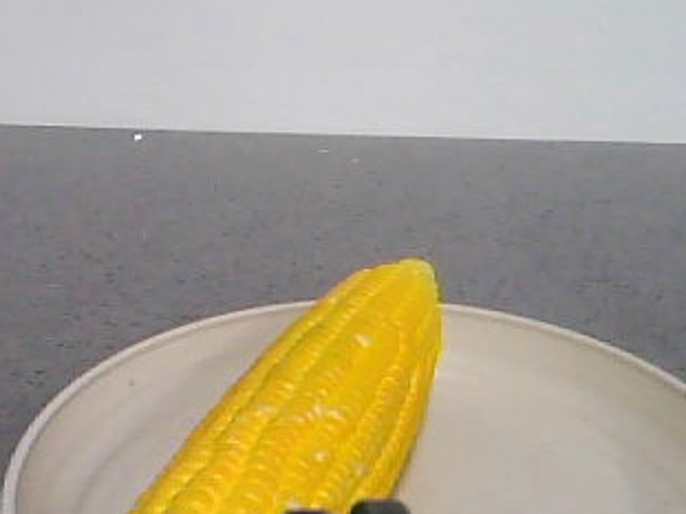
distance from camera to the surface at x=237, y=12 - 632 millimetres
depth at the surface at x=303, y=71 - 641 millimetres
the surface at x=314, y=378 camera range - 276 millimetres
